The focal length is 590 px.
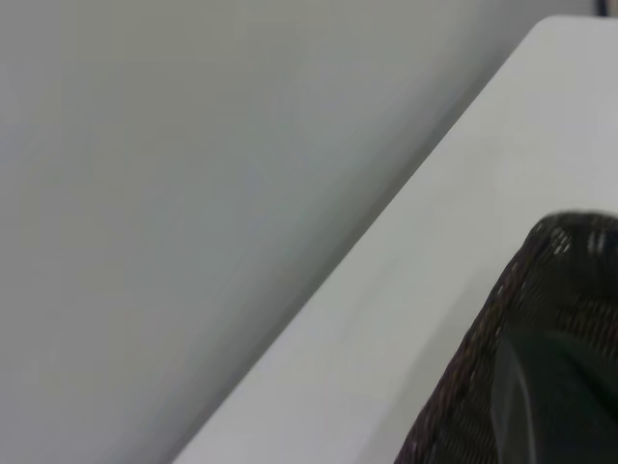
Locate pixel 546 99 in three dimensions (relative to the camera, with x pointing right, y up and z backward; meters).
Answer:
(0.291, 0.177, -0.753)

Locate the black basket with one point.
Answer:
[473,377]

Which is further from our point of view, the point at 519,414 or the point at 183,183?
the point at 183,183

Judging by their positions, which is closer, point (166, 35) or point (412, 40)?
point (166, 35)

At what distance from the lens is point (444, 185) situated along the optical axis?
74.1 cm

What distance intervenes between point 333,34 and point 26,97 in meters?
0.333

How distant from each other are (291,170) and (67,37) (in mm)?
288

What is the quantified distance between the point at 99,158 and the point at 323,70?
272 millimetres

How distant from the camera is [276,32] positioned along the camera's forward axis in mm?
606

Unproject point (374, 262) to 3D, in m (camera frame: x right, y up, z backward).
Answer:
(0.072, -0.028, -0.720)

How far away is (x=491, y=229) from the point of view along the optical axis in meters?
0.670

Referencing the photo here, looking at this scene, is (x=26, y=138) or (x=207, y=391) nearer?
(x=26, y=138)

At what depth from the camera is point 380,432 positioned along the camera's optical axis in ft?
1.945

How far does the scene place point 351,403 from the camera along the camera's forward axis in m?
0.625

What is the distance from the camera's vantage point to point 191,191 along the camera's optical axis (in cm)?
60.5

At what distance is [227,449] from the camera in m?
0.662

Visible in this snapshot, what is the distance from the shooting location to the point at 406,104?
78.4 cm

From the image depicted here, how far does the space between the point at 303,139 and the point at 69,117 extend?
0.271 metres
